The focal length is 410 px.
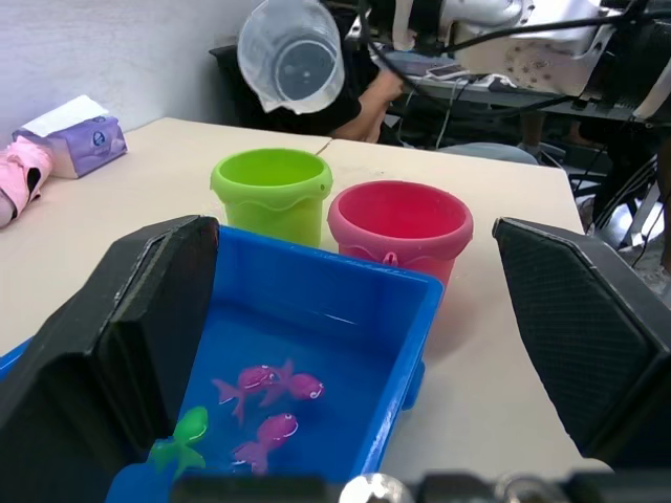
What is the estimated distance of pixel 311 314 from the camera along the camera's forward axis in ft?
0.990

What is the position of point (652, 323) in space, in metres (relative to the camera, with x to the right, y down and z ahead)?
(0.045, 0.010, 0.057)

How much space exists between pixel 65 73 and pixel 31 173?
0.246m

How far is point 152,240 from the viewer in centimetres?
7.2

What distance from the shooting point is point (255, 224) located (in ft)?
1.168

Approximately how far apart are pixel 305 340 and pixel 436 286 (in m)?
0.107

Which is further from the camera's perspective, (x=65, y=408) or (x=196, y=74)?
(x=196, y=74)

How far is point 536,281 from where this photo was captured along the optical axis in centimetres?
8.2

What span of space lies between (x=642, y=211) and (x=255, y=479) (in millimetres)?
1896

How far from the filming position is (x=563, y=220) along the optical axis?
47.2cm

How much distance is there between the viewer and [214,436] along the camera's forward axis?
234 mm

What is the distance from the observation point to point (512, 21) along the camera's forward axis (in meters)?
0.267

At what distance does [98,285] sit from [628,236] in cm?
189.1

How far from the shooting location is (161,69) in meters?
0.817

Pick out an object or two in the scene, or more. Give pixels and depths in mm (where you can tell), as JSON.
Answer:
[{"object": "clear cup", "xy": [291, 53]}, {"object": "fish", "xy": [263, 383], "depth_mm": 266}]

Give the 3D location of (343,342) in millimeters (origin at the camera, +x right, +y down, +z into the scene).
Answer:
(6, 67, 300)

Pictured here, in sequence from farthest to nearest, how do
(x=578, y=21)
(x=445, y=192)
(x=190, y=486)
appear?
(x=445, y=192)
(x=578, y=21)
(x=190, y=486)

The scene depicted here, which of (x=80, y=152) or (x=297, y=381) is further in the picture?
(x=80, y=152)
